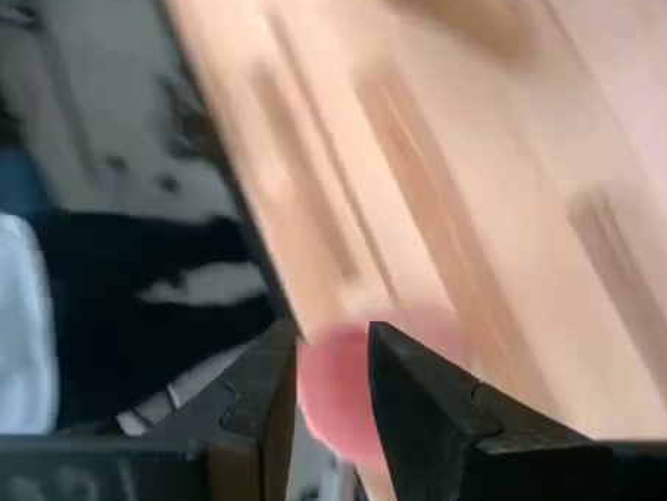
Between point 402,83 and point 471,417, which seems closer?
point 471,417

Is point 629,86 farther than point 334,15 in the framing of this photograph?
No

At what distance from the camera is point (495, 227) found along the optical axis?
312 mm

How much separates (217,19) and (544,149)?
1.086 ft

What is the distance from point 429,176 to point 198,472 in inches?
12.57

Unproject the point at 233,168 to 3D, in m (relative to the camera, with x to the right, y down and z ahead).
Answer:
(-0.098, -0.079, 0.452)

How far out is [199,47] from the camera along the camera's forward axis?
0.474m

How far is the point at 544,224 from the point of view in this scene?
296mm

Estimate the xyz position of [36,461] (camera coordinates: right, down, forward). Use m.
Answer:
(-0.021, 0.015, 0.031)

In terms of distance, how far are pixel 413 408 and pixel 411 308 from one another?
0.275 meters

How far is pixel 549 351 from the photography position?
0.297 meters

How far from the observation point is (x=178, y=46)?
49.3 centimetres

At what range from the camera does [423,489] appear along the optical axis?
7.5 centimetres

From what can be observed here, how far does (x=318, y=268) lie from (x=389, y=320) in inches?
2.94

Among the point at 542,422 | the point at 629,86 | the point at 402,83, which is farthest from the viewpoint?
the point at 402,83

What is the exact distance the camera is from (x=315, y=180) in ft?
1.294

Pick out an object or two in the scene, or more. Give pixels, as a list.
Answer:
- pink mug [342, 389]

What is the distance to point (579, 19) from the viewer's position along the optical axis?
0.276 metres
